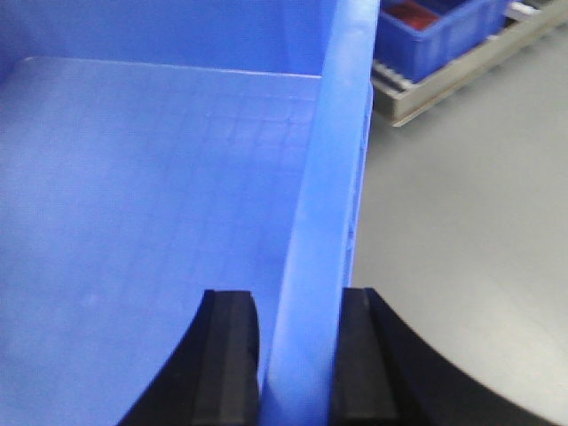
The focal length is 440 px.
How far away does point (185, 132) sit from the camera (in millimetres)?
329

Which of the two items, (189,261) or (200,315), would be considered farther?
(189,261)

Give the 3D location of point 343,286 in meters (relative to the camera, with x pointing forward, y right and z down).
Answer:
(0.131, 0.018, 0.026)

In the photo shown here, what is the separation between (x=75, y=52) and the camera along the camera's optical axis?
40.2 centimetres

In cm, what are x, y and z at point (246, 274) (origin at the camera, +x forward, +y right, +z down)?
(27.0, -2.3, 4.7)

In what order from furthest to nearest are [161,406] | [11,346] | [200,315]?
[11,346]
[200,315]
[161,406]

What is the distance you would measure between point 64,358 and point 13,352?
0.03 m

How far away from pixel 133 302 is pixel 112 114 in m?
0.16

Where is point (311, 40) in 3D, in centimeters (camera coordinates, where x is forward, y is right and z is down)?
(32.5, 2.0, -11.7)

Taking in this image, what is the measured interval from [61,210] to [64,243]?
0.03 metres

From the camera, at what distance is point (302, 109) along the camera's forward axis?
35.4 centimetres

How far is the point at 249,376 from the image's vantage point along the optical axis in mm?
85

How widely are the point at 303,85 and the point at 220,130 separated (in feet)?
0.27

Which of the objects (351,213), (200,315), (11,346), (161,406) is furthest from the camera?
(11,346)

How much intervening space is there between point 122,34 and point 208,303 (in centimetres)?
31.5

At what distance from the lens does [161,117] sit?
341 millimetres

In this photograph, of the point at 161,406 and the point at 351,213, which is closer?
the point at 161,406

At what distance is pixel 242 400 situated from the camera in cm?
7.8

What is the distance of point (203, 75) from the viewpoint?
0.37 meters

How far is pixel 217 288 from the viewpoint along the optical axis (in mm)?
285

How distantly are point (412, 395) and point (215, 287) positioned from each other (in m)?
0.22

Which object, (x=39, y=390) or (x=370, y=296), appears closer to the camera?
(x=370, y=296)

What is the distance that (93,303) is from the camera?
0.888 ft
